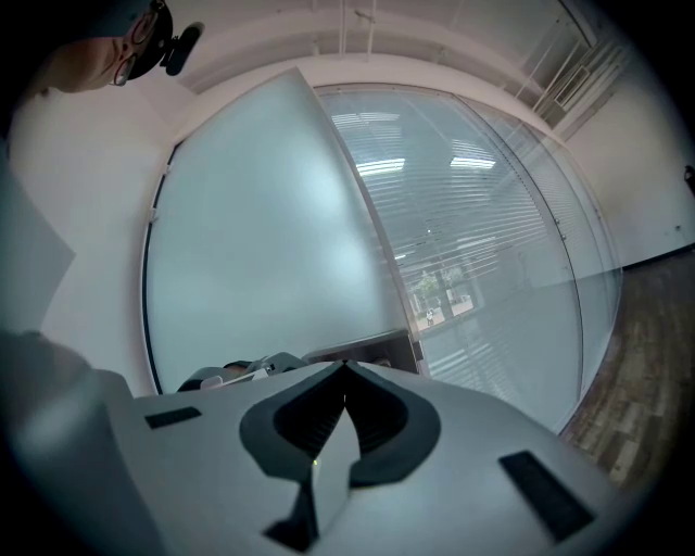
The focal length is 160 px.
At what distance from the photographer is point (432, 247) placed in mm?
435

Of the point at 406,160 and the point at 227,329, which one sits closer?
the point at 227,329

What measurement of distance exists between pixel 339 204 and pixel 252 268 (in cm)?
31.1

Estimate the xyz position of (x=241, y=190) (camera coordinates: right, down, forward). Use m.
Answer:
(-0.358, -0.307, 0.462)

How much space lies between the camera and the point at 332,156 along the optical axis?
494 mm

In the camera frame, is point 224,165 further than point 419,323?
Yes

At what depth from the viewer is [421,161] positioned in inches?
19.70

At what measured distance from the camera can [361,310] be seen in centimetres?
40.9

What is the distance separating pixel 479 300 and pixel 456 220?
0.258 meters

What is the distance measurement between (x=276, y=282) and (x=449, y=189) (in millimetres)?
641

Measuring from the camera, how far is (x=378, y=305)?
409 millimetres

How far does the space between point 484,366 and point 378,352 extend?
431mm

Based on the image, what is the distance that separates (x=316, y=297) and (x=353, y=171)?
16.67 inches

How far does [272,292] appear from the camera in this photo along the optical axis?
410 mm

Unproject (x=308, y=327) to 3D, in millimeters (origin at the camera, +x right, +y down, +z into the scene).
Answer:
(-93, 119, 397)

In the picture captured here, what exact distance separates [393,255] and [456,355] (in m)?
0.329

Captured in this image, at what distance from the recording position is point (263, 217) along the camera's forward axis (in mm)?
444

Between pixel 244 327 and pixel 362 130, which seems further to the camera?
pixel 362 130

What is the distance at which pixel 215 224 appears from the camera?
44.0 cm

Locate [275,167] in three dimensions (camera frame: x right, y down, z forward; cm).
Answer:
(-24.9, -39.6, 48.2)

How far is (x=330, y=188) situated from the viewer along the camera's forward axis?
46.9cm
